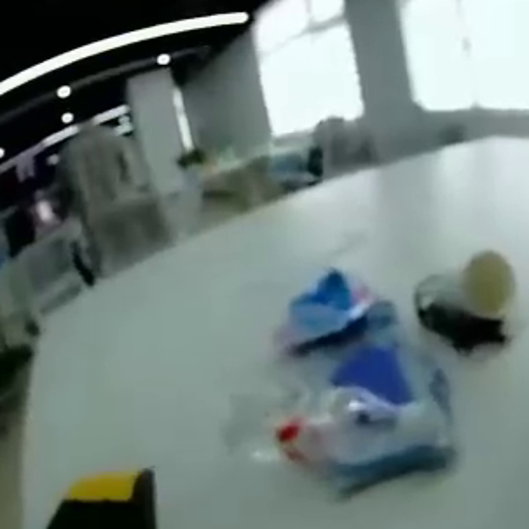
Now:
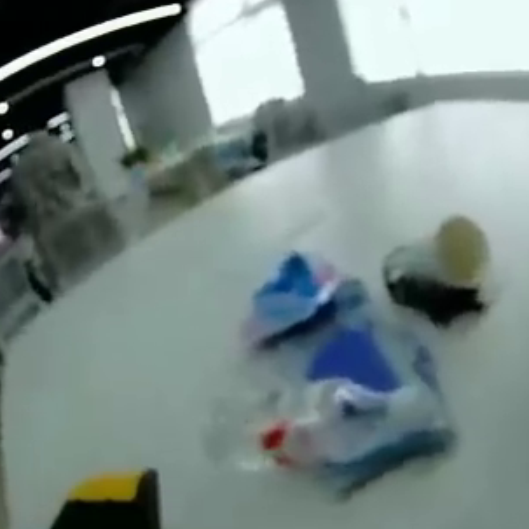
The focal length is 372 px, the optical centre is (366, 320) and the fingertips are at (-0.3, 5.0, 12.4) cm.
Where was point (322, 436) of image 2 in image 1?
[332, 437]
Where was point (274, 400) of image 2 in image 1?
[295, 399]
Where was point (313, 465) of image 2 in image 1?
[321, 463]
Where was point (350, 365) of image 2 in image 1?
[369, 378]
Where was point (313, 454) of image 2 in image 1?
[322, 453]
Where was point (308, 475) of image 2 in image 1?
[316, 474]
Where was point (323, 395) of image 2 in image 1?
[338, 401]
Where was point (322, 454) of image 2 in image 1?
[330, 454]
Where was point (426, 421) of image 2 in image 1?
[431, 437]
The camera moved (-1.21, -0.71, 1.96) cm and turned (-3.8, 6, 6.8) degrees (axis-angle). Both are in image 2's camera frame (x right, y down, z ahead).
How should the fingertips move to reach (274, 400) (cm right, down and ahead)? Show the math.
In image 1: (295, 399)
Lens distortion: too large to triangulate
Depth ≈ 25.7 cm
Right of the camera ≈ -6.6 cm
Down from the camera ≈ 5.7 cm
From the fingertips = (right, down, depth) - fingertips = (-6.6, 5.7, 25.7) - (-0.3, 5.0, 12.4) = (-6.3, 0.7, 13.3) cm
Is that point where the fingertips would close? no
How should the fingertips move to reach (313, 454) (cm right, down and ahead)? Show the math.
In image 1: (322, 453)
Lens distortion: small
Corrected for the turn = (322, 453) rotated by (3.8, -6, -6.8) degrees = (298, 434)
Parallax in y = 434 - 454 = -20 px
Pixels from centre = 434 - 320 = 114 px
Depth = (focal length × move down - pixels from centre × move ahead) / parallax = (372 × (-0.71) - 114 × 1.96) / (-20) = (-264.12 - 223.44) / (-20) = -487.56 / (-20) = 24.4 cm
Right of the camera ≈ -3.7 cm
Down from the camera ≈ 9.3 cm
From the fingertips = (right, down, depth) - fingertips = (-3.7, 9.3, 24.4) - (-0.3, 5.0, 12.4) = (-3.4, 4.3, 12.0) cm
Is that point where the fingertips would close? no
